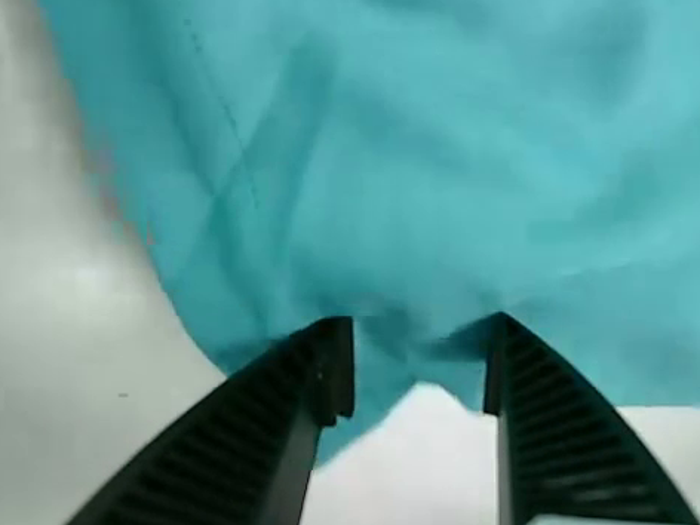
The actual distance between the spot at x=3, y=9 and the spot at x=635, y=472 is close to 0.115 m.
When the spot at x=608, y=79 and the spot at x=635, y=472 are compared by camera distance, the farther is the spot at x=608, y=79.
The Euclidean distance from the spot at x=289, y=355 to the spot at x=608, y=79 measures 0.075 m.
